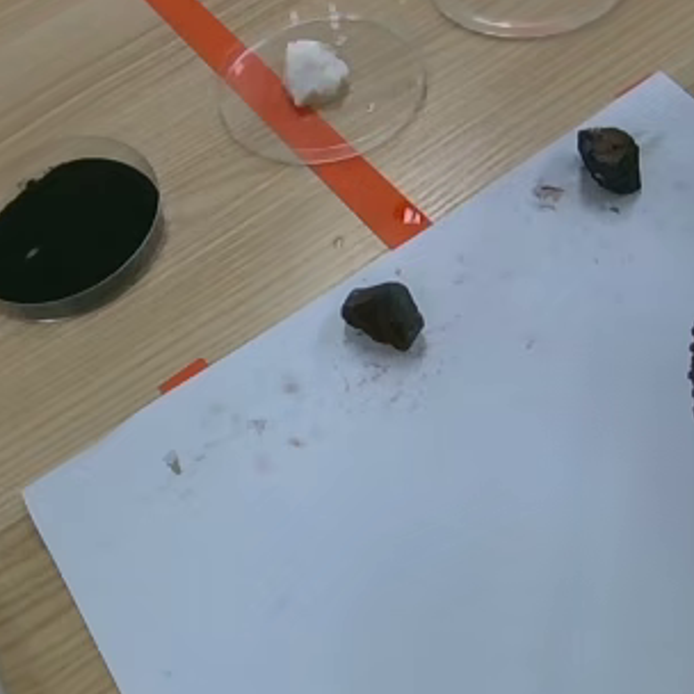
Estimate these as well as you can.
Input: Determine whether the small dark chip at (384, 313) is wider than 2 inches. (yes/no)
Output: No
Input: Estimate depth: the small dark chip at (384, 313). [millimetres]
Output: 311 millimetres
